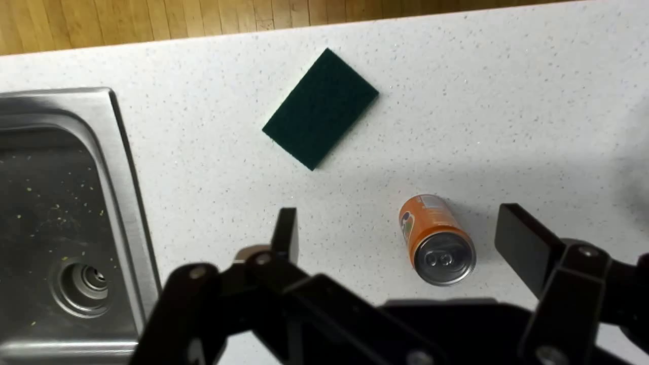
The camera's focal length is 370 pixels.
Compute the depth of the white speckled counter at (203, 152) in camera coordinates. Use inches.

16.7 inches

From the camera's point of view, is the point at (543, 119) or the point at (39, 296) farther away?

the point at (39, 296)

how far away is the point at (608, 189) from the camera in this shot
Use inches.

15.9 inches

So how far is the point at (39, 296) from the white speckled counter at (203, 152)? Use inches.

19.0 inches

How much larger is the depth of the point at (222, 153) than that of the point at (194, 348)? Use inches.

13.3 inches

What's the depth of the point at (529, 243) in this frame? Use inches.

5.3 inches

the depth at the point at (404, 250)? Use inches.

17.3 inches

